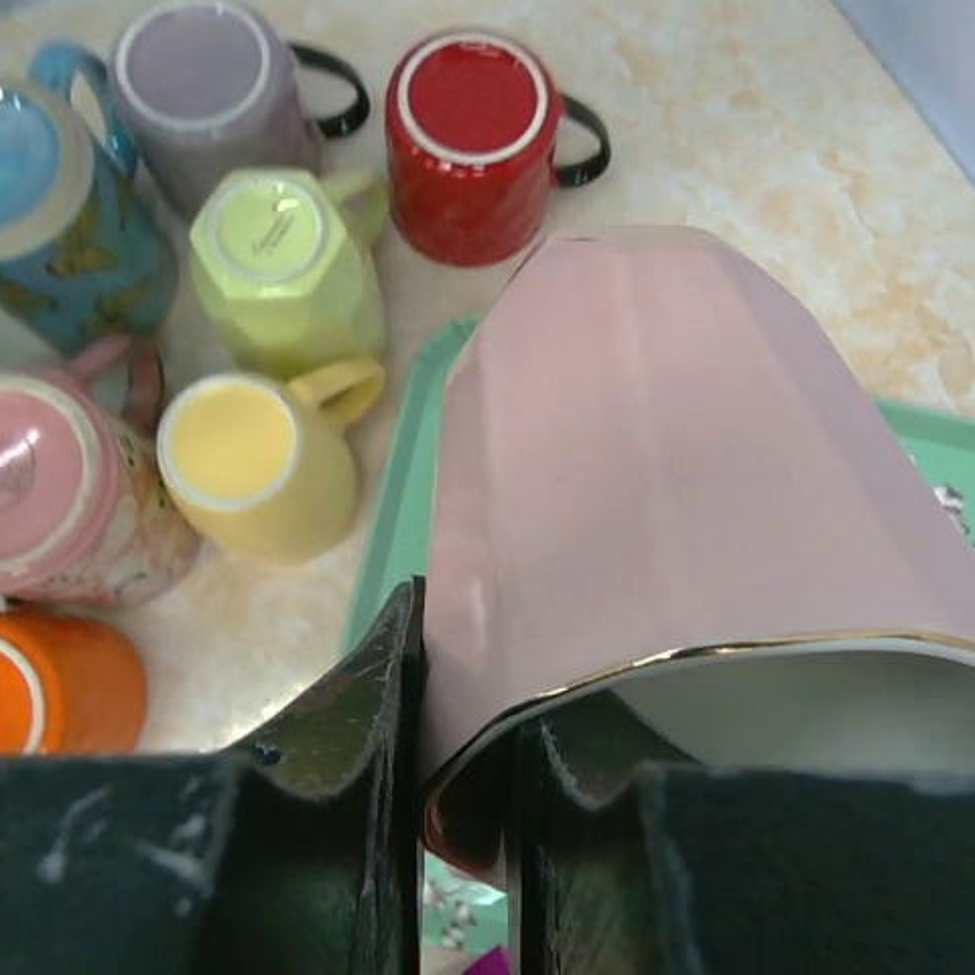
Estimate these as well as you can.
The physical width of the mug at (476,106) comes out to 106 mm.
Seen from the camera, the mug at (476,106) lies at a depth of 367 mm.
